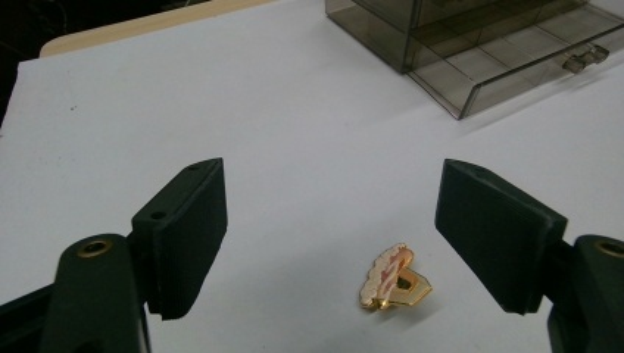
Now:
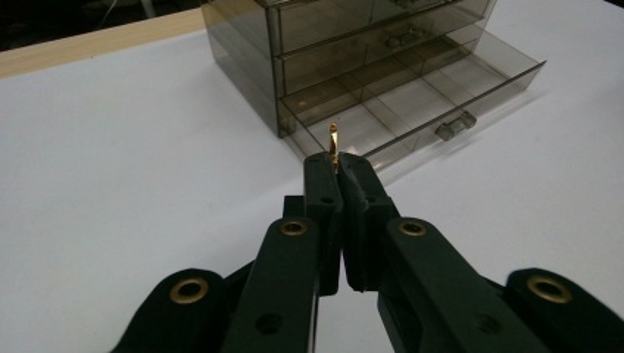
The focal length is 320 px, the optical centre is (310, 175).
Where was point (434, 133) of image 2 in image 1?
[562, 67]
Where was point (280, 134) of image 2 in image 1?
[403, 70]
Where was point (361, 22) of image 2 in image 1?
out of view
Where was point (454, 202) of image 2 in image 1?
[587, 128]
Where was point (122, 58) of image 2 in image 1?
[242, 15]
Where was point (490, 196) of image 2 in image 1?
out of view
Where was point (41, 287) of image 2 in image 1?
hidden
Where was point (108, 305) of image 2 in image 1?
[270, 194]
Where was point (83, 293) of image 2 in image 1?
[247, 185]
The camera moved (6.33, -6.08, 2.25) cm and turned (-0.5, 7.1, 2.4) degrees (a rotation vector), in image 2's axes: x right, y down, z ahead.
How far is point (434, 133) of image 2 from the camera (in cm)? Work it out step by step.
In image 1: (562, 67)
Lens distortion: small
With the camera's turn undone = (562, 67) rotated by (0.5, -7.1, -2.4) degrees = (500, 64)
Parallax in y = 64 - 133 = -69 px
Pixels from centre = 64 - 175 = -111 px
Depth = (focal length * move down - pixels from centre * move ahead) / parallax = (320 * (-6.08) - (-111) * 2.25) / (-69) = (-1945.6 - (-249.75)) / (-69) = -1695.85 / (-69) = 24.6 cm
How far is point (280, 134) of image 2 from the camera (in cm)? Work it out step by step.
In image 1: (403, 70)
Lens distortion: small
With the camera's turn undone = (403, 70) rotated by (0.5, -7.1, -2.4) degrees = (357, 67)
Parallax in x = 357 - 280 = 77 px
Pixels from centre = 357 - 310 = 47 px
Depth = (focal length * move right - pixels from centre * move ahead) / parallax = (320 * 6.33 - 47 * 2.25) / 77 = (2025.6 - 105.75) / 77 = 1919.85 / 77 = 24.9 cm
